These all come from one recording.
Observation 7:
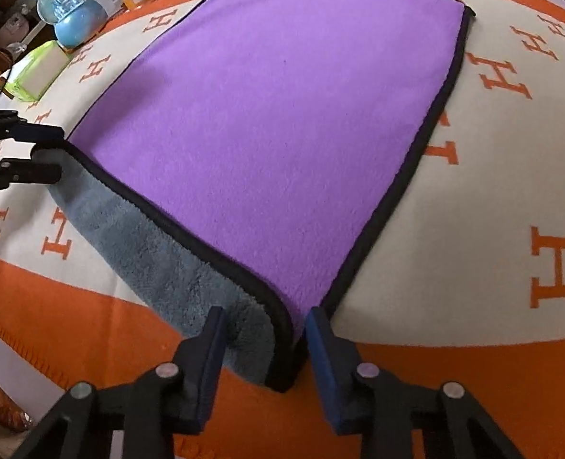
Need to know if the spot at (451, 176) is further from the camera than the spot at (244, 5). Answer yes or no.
no
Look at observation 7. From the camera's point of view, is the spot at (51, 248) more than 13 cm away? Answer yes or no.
yes
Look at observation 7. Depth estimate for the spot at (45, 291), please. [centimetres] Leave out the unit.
17.4
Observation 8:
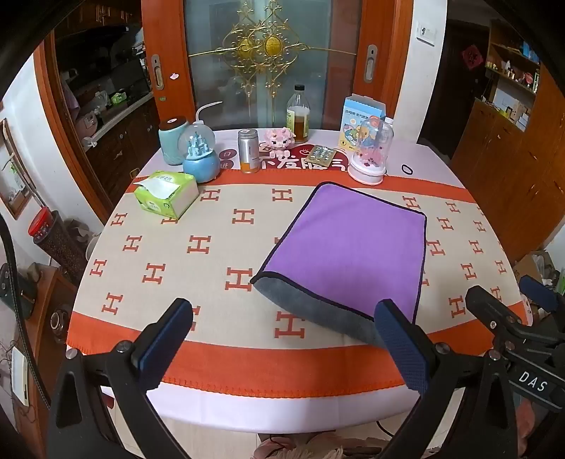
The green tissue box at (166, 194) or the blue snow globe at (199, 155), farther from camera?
blue snow globe
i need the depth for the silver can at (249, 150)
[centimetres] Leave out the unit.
51.0
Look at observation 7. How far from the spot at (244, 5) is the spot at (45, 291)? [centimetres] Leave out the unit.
32.7
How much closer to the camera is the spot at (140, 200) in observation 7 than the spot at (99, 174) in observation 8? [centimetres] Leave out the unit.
84.7
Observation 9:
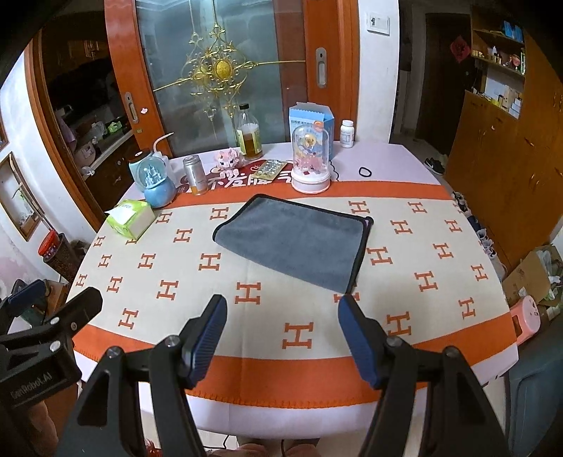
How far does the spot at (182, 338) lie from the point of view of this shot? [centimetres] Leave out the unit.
8.4
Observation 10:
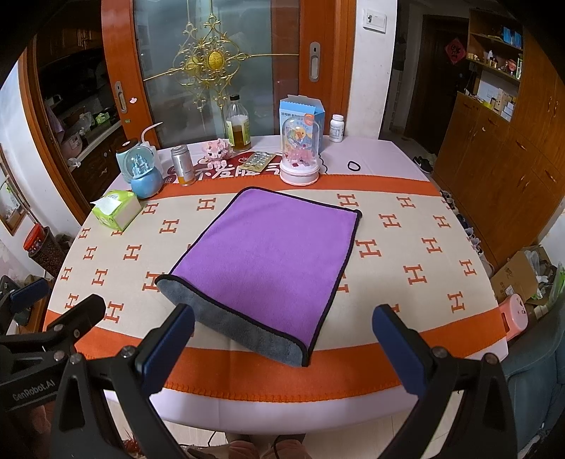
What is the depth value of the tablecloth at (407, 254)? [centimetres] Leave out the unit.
40.7
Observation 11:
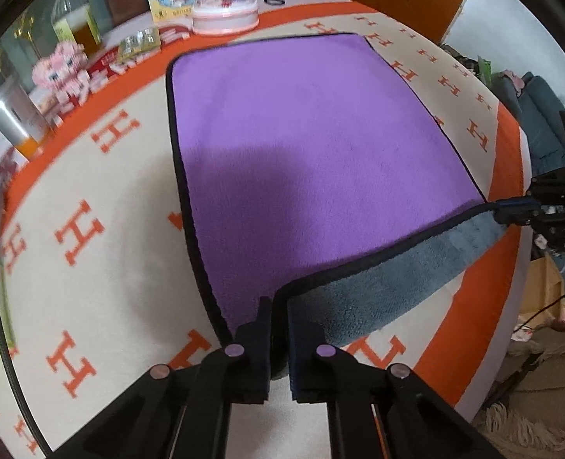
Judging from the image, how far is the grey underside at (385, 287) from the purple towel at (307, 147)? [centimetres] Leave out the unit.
12.2
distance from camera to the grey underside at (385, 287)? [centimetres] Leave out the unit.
14.8
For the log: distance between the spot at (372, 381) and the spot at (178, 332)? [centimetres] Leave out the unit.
12.1
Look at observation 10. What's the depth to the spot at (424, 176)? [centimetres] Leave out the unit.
60.7
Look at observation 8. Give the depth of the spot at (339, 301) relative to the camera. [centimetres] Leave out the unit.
34.2
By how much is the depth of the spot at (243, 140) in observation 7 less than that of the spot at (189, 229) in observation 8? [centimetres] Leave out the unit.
26.5
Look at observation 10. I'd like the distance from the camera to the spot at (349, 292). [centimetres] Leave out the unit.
35.9
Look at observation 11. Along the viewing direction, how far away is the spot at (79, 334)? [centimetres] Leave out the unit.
12.0
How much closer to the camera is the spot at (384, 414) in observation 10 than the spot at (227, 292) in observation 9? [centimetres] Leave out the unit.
16.2
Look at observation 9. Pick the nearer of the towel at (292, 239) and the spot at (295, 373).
spot at (295, 373)
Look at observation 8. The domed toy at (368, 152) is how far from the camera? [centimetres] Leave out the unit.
49.4
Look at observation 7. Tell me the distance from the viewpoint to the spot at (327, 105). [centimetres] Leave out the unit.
16.8
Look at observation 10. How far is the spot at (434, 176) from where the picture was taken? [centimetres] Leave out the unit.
190.7
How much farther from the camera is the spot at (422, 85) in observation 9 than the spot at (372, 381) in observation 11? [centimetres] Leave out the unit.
193.0
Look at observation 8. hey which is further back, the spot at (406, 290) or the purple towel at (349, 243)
purple towel at (349, 243)
